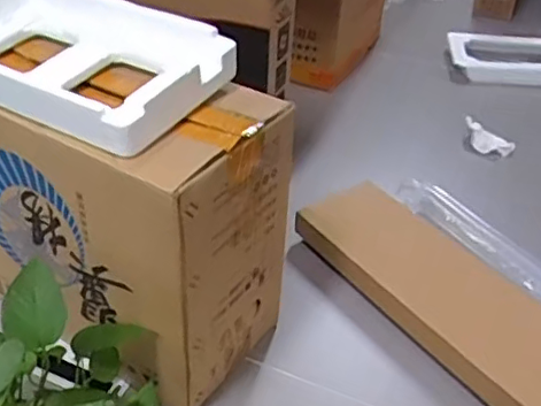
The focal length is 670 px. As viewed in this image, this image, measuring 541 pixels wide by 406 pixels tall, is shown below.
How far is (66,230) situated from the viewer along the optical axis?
0.726m

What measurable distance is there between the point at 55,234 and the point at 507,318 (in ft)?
1.914

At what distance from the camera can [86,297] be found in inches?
30.58

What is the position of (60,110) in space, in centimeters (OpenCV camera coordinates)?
(-20.0, -8.7, 63.0)

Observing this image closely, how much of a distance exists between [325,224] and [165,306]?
442 millimetres

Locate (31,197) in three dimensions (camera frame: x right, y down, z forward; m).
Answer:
(-0.267, -0.007, 0.734)

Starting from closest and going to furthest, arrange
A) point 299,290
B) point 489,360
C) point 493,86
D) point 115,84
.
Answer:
point 115,84, point 489,360, point 299,290, point 493,86

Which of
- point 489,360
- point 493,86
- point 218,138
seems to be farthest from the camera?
point 493,86

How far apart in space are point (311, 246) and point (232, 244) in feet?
1.142

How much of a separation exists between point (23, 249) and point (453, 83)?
1.048 meters

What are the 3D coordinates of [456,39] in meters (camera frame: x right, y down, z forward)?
(0.410, -0.360, 1.534)

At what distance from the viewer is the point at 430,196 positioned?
1157 mm

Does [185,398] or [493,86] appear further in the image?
[493,86]

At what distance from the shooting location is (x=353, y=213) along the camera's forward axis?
42.74 inches

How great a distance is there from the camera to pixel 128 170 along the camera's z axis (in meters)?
0.614

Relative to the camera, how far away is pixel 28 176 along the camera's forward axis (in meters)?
0.716

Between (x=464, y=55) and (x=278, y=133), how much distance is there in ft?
3.228

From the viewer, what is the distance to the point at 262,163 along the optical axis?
700mm

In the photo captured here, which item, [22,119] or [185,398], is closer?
[22,119]

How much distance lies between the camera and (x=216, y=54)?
70.3 centimetres

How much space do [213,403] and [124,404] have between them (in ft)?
0.456

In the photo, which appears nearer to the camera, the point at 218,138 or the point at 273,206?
the point at 218,138

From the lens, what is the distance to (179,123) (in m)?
0.671
